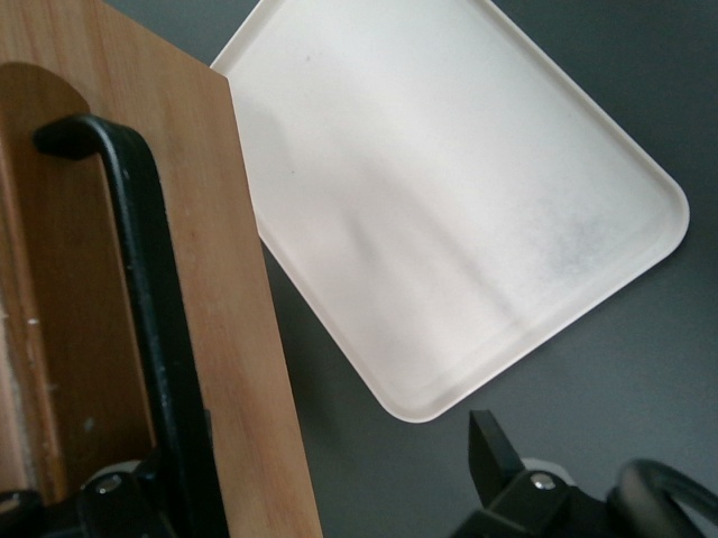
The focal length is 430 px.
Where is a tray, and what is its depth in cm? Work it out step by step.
Position in the image: (452, 204)
Edge pixels: (278, 261), (555, 63)
Size in pixels = √((555 − 278)² + (261 − 63)²) = 340 px
True size ≈ 27.4 cm
Depth = focal length × true size ÷ size in pixels = 430 × 27.4 ÷ 340 = 34.7 cm
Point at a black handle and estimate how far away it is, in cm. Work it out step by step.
Position in the image: (75, 137)
Edge pixels: (81, 114), (224, 511)
Size in pixels = √((224 − 81)² + (511 − 114)²) = 422 px
True size ≈ 12.3 cm
Depth = focal length × true size ÷ size in pixels = 430 × 12.3 ÷ 422 = 12.5 cm
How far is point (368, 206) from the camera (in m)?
0.372
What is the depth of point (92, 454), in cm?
12.5
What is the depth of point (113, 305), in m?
0.141
